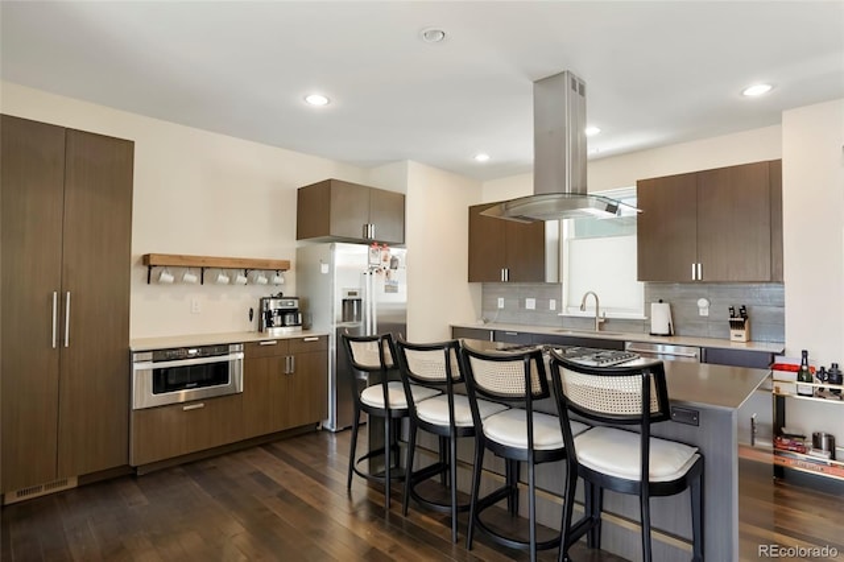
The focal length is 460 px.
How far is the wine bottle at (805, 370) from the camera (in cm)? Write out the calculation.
Endpoints: (805, 349), (805, 396)
True size ≈ 33.1 cm
Size in pixels = 396 - 349 = 47 px
Depth = focal length * true size / size in pixels = 460 * 33.1 / 47 = 324.0 cm
